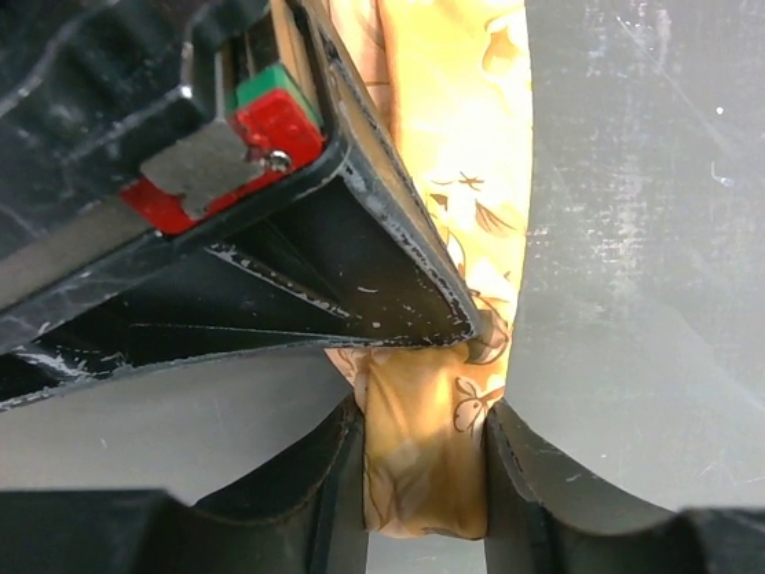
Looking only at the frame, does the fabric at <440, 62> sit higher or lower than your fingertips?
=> In the frame, the fabric at <440, 62> appears higher than the fingertips.
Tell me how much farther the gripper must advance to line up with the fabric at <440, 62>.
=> 3.6 centimetres in the pointing direction.
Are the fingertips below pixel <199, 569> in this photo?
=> No.
